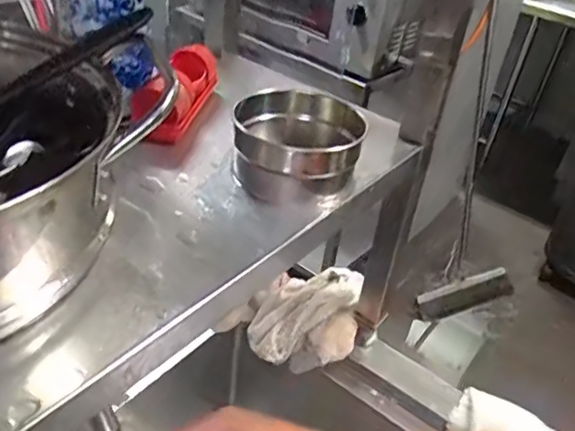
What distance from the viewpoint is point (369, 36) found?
1.377 m

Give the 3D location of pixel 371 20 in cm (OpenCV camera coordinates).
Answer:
(20.1, -46.7, 134.6)

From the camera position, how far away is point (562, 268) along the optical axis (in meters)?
2.259

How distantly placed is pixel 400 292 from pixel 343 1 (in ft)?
3.583

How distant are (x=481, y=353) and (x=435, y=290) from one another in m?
0.286

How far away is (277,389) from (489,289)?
1.577 metres

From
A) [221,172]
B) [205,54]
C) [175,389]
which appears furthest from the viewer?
[175,389]

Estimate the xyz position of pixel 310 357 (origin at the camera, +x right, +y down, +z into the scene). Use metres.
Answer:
(0.029, 0.179, 0.710)

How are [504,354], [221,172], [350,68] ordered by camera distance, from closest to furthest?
[221,172], [350,68], [504,354]

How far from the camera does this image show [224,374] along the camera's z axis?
0.836m

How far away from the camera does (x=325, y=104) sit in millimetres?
495

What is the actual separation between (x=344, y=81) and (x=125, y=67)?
3.360 ft

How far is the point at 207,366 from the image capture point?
83.1 centimetres

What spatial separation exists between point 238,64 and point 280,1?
0.943 metres

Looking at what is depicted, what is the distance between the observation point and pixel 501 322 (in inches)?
83.70

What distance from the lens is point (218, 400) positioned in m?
0.839

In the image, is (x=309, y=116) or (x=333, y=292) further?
(x=333, y=292)

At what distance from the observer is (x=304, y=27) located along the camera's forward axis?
4.506ft

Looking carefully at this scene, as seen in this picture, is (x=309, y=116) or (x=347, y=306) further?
(x=347, y=306)

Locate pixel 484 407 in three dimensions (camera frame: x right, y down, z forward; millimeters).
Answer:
(229, 223, 654)

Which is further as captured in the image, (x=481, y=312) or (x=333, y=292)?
(x=481, y=312)

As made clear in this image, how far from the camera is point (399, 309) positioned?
2056mm

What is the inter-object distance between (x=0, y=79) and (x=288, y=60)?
1.126 meters
